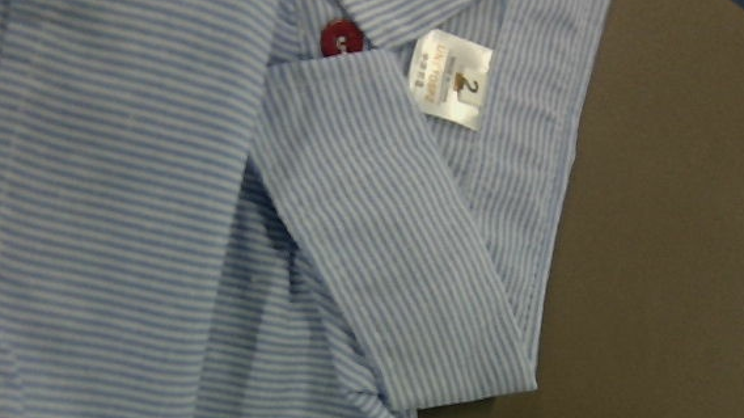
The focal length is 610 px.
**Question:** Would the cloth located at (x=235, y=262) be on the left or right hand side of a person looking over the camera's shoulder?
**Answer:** left

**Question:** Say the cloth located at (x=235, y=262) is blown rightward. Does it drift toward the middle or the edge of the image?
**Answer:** the middle

